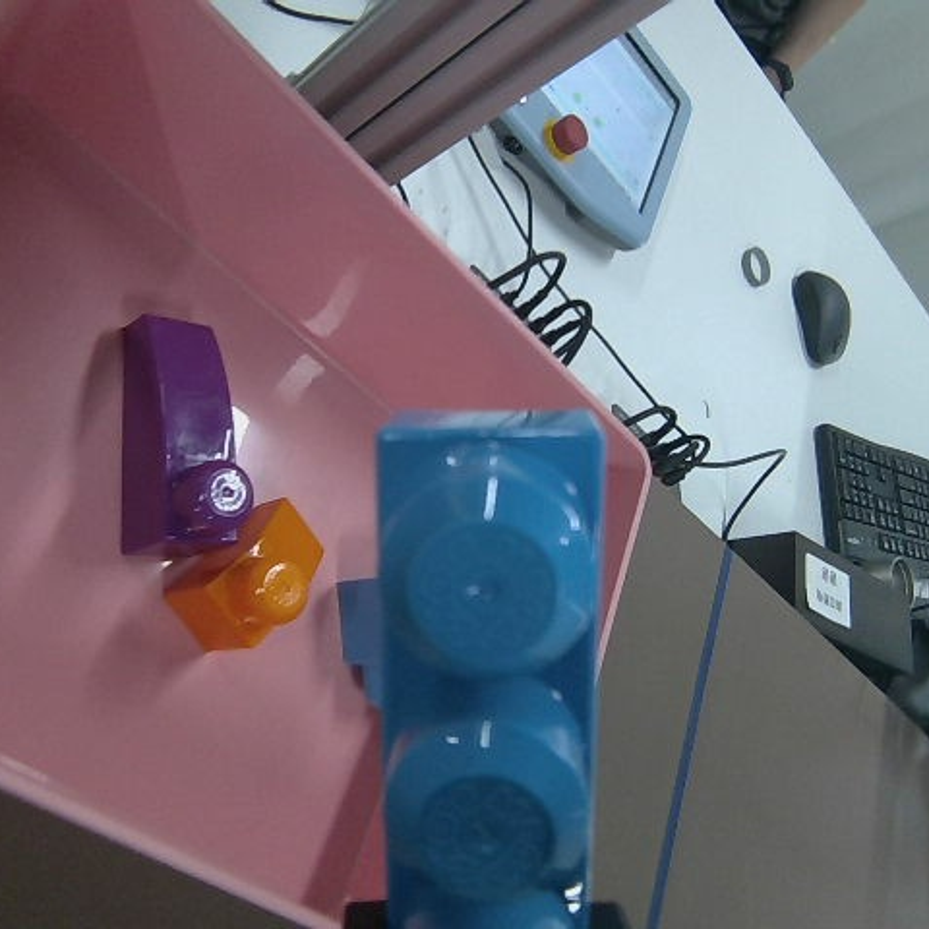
**Question:** What's the overall length of the purple block at pixel x=184, y=484?
**Answer:** 9.4 centimeters.

**Question:** How wide is the purple block at pixel x=184, y=484, for grasping purposes?
**Answer:** 4.5 centimeters.

**Question:** What distance is there between the purple block at pixel x=184, y=484 and the orange block at pixel x=246, y=589?
**Answer:** 4.4 centimeters.

